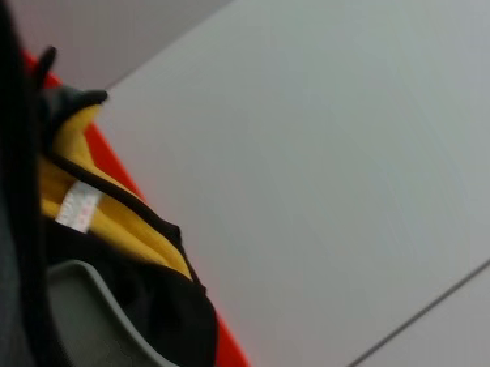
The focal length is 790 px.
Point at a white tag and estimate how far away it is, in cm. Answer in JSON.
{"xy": [81, 200], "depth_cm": 52.8}
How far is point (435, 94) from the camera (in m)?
0.71
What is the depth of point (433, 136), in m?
0.69
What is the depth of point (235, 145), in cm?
74.1
